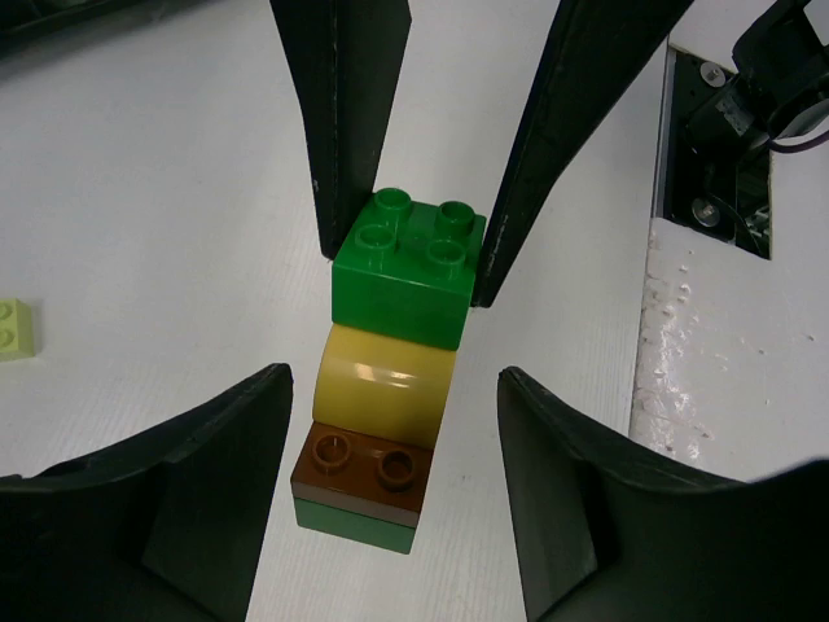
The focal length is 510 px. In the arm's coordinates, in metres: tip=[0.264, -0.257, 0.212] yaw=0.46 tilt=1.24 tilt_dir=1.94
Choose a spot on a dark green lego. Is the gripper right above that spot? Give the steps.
Dark green lego: at (407, 258)
Where the gripper would land: (390, 376)
Offset right in the picture ≈ -0.005 m (as if seen from straight overhead; perspective puts the point's pixel right of the landing spot)
Offset up in the picture ≈ 0.016 m
Picture right, in the arm's axes = (cos(yaw), sin(yaw)) = (cos(0.46), sin(0.46)) = (0.896, 0.444)
Picture up, in the arm's axes = (-sin(yaw), cos(yaw)) = (-0.444, 0.896)
Move = offset right × picture right + offset up × picture up = -0.005 × (0.896, 0.444) + 0.016 × (-0.444, 0.896) = (-0.012, 0.012) m
Target = tip + move = (0.264, -0.257) + (-0.012, 0.012) = (0.252, -0.245) m
Length of the move = √((-0.012)² + 0.012²) = 0.017 m
Lined up (within 0.02 m)? 0.017 < 0.02, so yes
